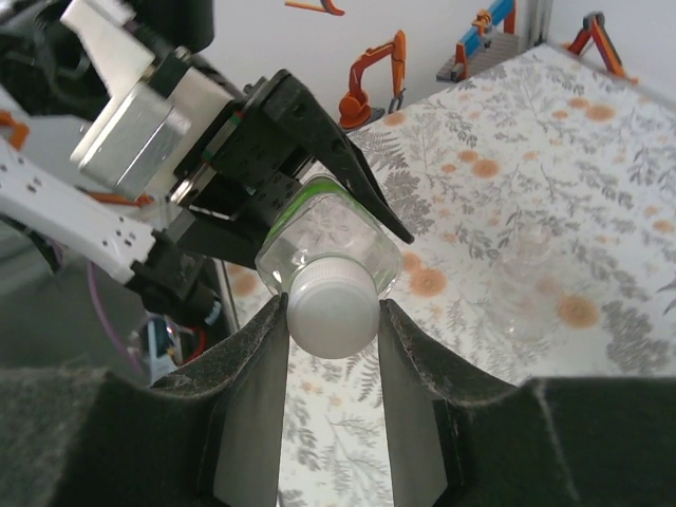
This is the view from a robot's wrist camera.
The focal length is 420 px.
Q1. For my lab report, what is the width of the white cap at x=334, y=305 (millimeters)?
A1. 30

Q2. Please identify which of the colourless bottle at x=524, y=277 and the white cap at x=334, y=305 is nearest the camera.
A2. white cap

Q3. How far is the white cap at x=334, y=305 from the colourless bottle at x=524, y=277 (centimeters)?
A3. 29.4

